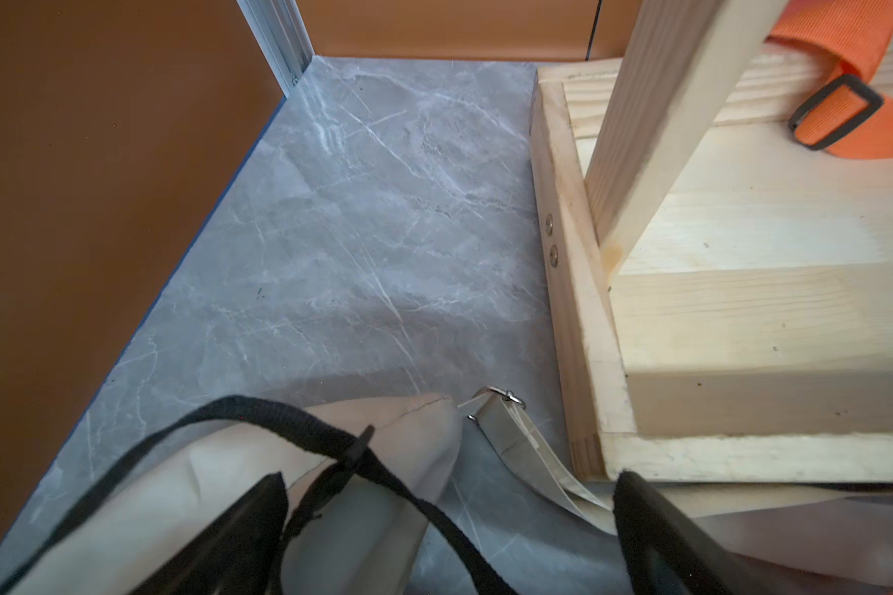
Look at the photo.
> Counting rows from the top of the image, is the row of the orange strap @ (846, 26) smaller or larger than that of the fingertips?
smaller
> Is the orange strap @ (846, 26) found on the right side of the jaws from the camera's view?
yep
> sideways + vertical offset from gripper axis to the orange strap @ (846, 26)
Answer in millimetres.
right 230 mm; up 131 mm
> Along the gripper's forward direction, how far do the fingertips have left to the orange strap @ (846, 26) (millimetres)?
182 mm
